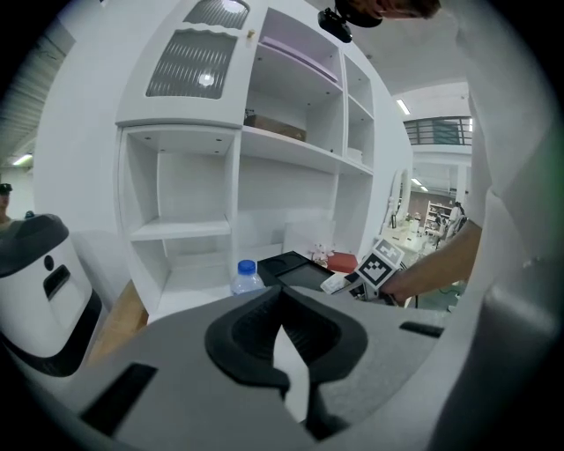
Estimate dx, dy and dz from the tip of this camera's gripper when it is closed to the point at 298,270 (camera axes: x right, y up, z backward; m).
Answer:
(0.057, -0.136, -0.397)

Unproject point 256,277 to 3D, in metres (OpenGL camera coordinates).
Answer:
(-0.046, -0.100, -0.235)

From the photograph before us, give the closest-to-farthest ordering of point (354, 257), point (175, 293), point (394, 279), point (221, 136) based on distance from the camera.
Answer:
point (394, 279), point (221, 136), point (175, 293), point (354, 257)

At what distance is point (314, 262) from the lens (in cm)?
54.7

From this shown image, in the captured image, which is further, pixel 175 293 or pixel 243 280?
pixel 175 293

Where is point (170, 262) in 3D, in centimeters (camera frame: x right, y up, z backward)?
(-47.5, -16.6, -45.7)

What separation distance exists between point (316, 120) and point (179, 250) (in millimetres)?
911

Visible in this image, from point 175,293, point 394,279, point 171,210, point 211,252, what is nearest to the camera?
point 394,279

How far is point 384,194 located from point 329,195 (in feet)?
2.698

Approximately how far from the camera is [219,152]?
42.8 cm

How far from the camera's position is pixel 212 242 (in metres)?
0.591

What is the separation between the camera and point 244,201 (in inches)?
24.33

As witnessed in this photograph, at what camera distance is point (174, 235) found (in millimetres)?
261

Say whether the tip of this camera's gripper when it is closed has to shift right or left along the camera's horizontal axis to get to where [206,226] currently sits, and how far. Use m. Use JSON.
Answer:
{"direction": "left", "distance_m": 0.207}

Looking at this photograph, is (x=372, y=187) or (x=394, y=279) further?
(x=372, y=187)

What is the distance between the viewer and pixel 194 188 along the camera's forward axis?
48.8 centimetres

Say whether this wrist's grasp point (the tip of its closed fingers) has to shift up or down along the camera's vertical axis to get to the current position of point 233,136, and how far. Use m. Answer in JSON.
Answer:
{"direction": "up", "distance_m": 0.265}

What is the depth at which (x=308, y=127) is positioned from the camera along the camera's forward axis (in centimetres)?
60.5

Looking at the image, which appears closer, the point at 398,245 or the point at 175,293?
the point at 175,293

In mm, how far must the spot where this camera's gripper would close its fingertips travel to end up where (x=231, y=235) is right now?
267

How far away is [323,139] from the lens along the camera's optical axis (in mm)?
536

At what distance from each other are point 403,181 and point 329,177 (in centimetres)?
144.4

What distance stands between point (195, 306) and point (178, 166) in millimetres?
524

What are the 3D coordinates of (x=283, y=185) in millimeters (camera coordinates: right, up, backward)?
(8, 202, -689)

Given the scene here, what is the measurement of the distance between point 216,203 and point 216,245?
0.206m

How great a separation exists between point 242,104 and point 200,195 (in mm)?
398

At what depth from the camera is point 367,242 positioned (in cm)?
120.7
